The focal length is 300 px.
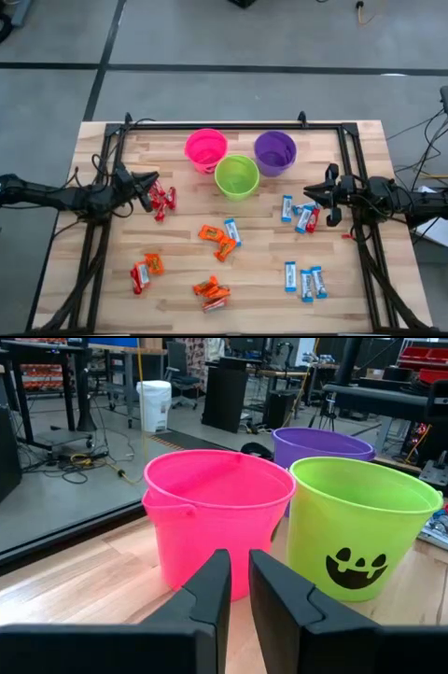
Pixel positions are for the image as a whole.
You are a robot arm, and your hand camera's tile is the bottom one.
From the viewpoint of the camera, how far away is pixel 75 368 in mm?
2842

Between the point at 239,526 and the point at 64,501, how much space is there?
2274 millimetres

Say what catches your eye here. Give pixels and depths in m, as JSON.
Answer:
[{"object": "pink cup", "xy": [215, 511], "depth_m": 0.230}]

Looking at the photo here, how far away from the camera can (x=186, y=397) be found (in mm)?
5900

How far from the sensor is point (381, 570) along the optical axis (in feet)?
0.964

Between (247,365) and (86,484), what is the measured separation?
320.1cm

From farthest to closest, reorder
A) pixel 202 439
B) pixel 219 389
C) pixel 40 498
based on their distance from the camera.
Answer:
pixel 219 389 → pixel 202 439 → pixel 40 498

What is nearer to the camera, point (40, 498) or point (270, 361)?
point (40, 498)

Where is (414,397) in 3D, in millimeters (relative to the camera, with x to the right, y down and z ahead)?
(570, -322, 922)

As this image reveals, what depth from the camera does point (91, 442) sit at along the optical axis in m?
3.278

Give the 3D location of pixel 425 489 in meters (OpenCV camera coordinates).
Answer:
(0.208, -0.017, 0.318)

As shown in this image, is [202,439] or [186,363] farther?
[186,363]

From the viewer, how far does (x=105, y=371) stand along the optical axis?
443.1 cm

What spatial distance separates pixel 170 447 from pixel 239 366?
183.7 cm

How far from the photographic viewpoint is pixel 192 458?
349mm

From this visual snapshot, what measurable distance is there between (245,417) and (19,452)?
11.065ft

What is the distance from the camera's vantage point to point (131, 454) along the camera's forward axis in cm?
324.9

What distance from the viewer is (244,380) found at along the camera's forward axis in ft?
14.236
